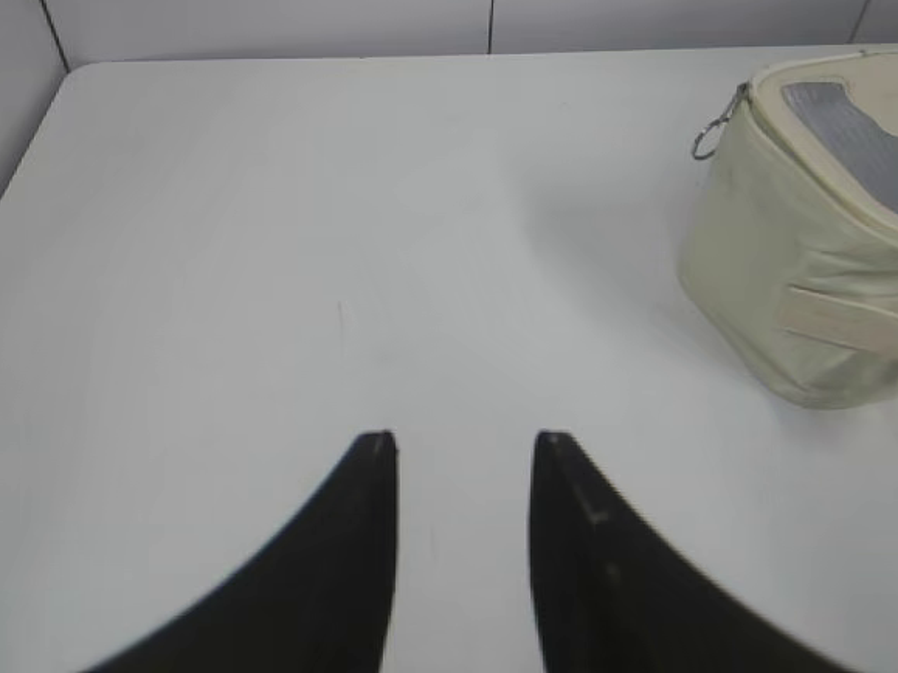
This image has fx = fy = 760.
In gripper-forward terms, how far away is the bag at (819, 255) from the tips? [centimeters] 22.9
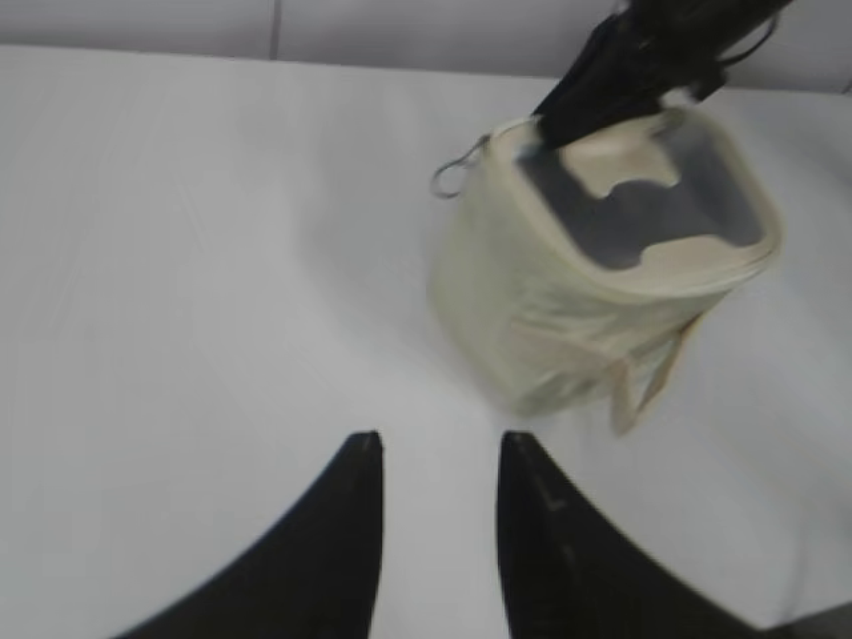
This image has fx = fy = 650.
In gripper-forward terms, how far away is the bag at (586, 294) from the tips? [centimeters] 19.2
